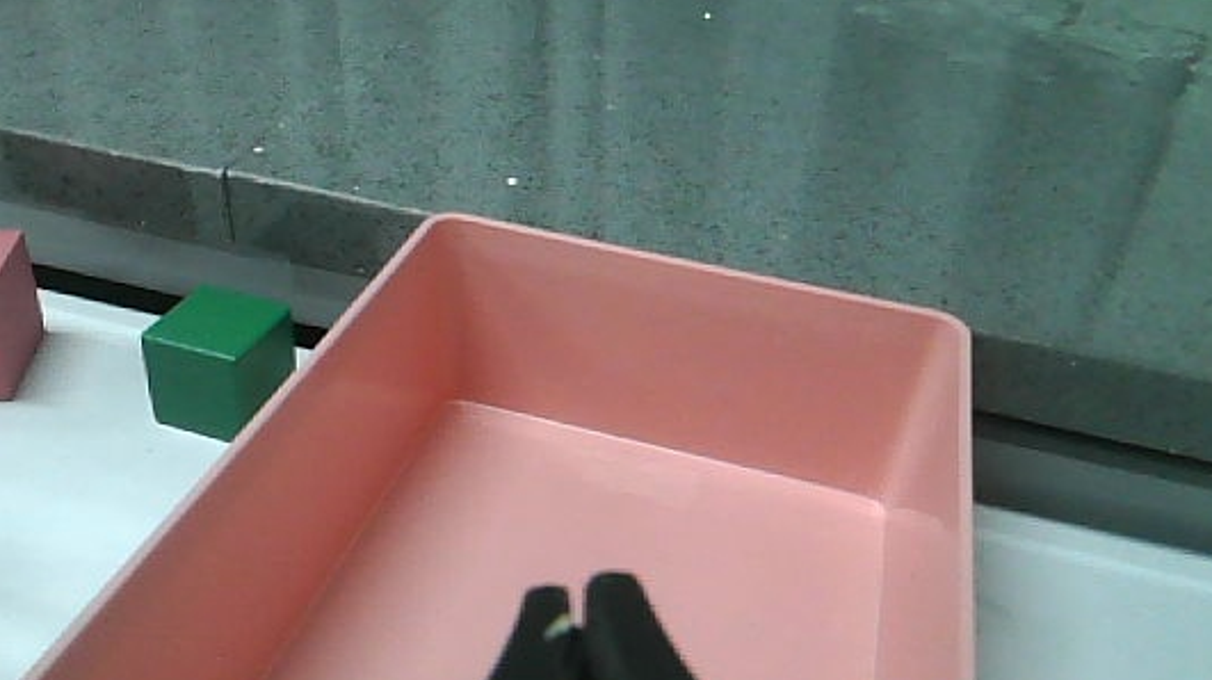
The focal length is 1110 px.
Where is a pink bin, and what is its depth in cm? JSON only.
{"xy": [532, 407], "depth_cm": 53.4}
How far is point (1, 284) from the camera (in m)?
0.52
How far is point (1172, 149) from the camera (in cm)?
65.6
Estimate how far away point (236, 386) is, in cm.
49.7
